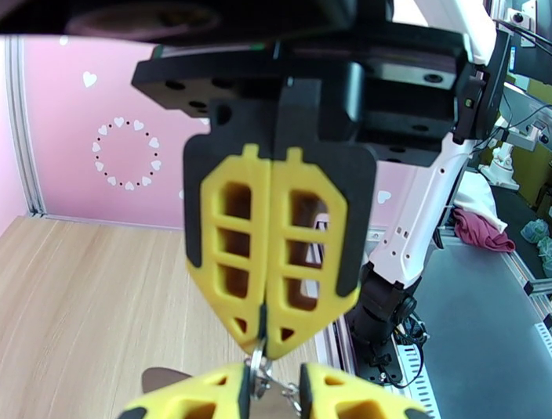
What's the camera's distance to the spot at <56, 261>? 523 mm or so.
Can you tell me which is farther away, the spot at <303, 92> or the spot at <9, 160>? The spot at <9, 160>.
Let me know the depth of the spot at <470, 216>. Approximately 739 mm.
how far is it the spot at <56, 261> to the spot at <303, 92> ~635 mm
